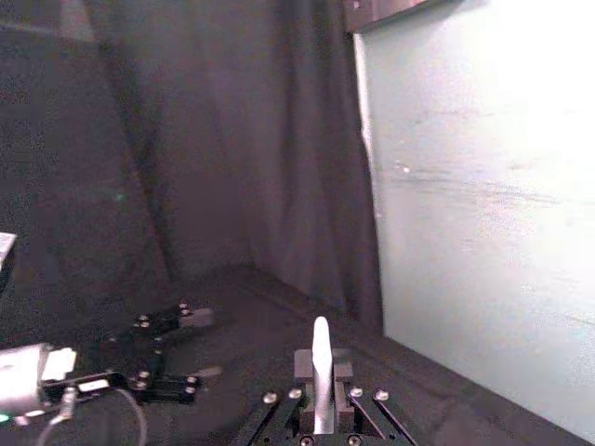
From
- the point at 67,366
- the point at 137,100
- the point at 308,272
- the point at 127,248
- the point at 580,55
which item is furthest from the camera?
the point at 308,272

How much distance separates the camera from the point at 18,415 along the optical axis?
314 millimetres

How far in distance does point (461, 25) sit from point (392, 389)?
0.594 m

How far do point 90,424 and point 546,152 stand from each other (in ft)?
2.410

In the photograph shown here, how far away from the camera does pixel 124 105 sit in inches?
27.20

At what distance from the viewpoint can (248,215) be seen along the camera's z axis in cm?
85.9

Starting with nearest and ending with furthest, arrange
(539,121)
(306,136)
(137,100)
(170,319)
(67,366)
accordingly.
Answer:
1. (67,366)
2. (170,319)
3. (539,121)
4. (137,100)
5. (306,136)

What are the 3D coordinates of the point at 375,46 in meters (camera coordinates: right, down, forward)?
(0.166, -0.376, 0.774)

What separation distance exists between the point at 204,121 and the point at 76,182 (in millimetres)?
271

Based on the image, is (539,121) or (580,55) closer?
(580,55)

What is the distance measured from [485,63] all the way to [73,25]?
2.311 feet

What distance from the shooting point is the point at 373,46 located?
779 mm

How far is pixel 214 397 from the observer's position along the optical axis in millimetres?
452

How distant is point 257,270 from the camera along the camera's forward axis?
0.829 meters

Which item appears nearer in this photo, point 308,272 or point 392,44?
point 392,44

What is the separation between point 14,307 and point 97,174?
29.4cm

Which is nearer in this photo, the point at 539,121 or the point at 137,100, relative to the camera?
the point at 539,121

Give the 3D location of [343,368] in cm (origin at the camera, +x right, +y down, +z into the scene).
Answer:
(1.8, 5.7, 14.3)

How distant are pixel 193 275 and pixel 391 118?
1.844 feet

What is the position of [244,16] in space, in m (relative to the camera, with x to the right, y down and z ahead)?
(-0.106, -0.421, 0.737)

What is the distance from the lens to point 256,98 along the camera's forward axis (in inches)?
30.90

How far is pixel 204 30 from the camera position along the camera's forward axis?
72.0 cm

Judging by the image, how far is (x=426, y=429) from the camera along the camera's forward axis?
365 millimetres
